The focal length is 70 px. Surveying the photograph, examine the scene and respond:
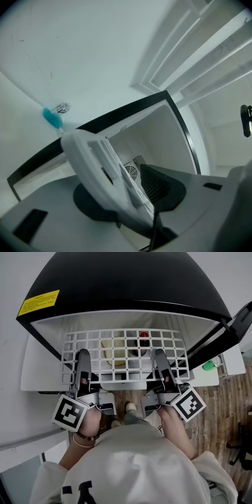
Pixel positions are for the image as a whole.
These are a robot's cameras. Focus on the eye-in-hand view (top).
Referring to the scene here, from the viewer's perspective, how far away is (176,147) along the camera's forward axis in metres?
0.163

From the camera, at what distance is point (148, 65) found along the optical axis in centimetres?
59.3

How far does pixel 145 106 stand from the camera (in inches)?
5.06

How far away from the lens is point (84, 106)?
0.596m

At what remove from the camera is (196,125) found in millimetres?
1058

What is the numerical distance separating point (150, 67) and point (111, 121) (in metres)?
0.861

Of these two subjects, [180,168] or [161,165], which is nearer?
[180,168]

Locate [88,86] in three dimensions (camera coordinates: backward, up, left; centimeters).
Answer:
(-50.8, 31.1, 29.2)

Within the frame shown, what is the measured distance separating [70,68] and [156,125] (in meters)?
0.521

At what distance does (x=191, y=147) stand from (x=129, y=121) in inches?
6.54

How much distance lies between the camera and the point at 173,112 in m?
0.147

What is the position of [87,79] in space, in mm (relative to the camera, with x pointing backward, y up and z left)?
(-444, 327, 275)

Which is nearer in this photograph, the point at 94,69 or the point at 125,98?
the point at 94,69

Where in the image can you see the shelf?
(97, 167)

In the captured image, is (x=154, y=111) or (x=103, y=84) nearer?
(x=154, y=111)

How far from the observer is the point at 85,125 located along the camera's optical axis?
3.84 inches

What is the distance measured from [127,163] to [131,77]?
75.6cm

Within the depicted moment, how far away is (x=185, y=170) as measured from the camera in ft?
0.526
